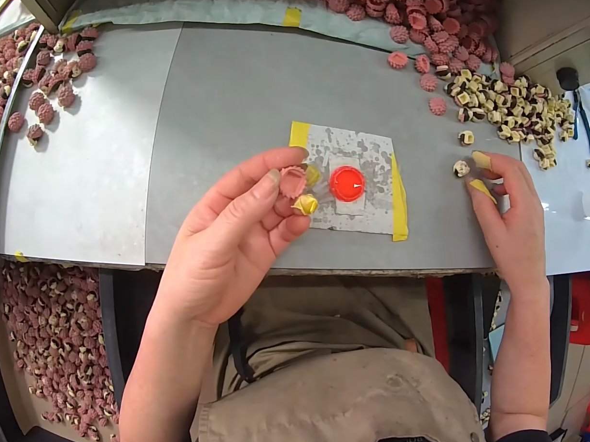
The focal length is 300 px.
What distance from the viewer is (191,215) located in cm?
19.5

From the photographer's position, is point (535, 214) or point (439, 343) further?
point (439, 343)

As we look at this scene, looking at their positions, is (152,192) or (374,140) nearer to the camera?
(152,192)

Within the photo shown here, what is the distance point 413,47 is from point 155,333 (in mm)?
359

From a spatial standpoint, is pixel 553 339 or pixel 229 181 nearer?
pixel 229 181

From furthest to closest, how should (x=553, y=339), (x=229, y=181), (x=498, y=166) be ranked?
(x=553, y=339) > (x=498, y=166) > (x=229, y=181)

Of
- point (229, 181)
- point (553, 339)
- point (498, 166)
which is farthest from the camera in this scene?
point (553, 339)

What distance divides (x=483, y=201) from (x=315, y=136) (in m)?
0.169

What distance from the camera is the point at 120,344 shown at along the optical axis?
294 mm

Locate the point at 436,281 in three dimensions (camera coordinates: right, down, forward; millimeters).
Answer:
(314, 134, 600)

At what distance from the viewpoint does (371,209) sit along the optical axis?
0.829 ft

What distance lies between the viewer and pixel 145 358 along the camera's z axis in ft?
0.669

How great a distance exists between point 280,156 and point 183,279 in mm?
99

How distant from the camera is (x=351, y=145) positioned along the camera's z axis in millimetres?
253

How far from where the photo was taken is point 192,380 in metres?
0.221

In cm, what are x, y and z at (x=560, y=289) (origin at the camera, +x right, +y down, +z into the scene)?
(72.6, 17.8, 55.3)

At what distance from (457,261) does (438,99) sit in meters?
0.171

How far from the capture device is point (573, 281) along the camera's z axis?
514 millimetres

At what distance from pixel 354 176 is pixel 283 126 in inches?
2.93

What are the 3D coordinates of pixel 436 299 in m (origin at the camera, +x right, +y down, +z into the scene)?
(0.321, 0.176, 0.604)

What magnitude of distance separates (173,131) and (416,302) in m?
0.385

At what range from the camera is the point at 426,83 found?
0.262 m

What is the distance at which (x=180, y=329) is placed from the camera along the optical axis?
0.634ft
